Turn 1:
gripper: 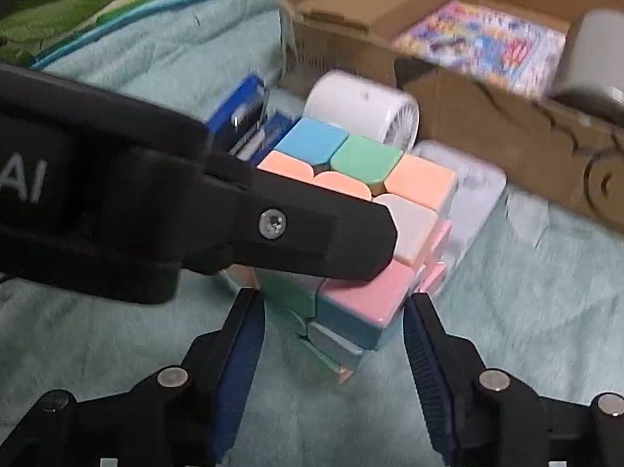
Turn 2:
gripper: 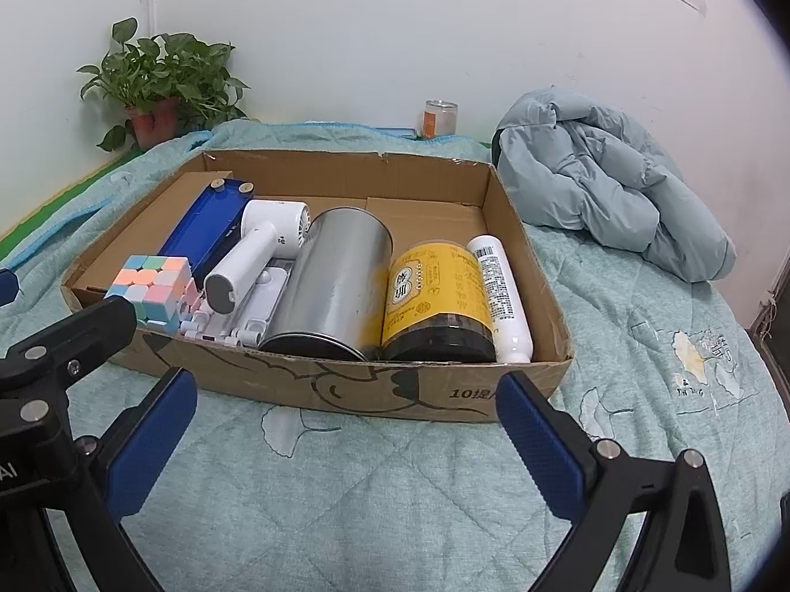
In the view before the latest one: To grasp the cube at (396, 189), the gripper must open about 20 millimetres.
